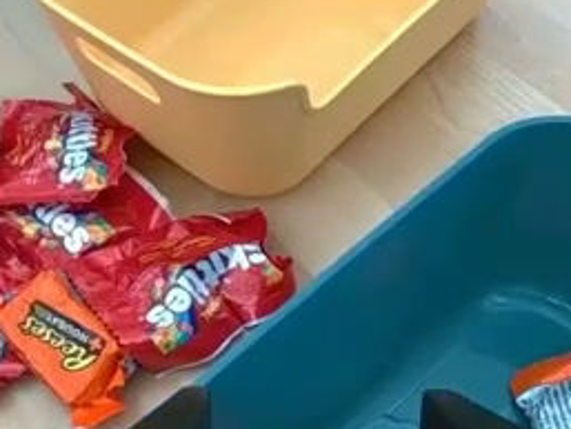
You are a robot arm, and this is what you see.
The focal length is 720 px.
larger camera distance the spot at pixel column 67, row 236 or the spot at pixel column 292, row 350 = The spot at pixel column 67, row 236
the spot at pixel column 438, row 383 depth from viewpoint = 25.6 centimeters
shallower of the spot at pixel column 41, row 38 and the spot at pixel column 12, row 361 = The spot at pixel column 12, row 361
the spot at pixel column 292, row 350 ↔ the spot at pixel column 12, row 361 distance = 12.6 centimeters
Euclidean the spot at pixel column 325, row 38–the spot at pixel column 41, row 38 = 15.0 centimeters
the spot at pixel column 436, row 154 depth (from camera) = 32.4 centimeters
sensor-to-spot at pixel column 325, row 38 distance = 36.6 centimeters
